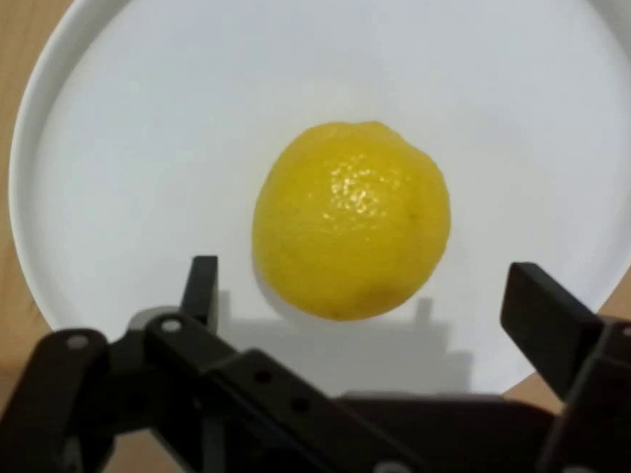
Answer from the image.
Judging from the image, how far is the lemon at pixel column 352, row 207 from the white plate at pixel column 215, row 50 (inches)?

2.9 in

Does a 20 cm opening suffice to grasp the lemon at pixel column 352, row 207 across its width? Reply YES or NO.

YES

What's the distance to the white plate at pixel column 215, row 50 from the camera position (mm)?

Maybe 186 mm.

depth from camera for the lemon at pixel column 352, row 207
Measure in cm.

Depth: 16.8 cm.

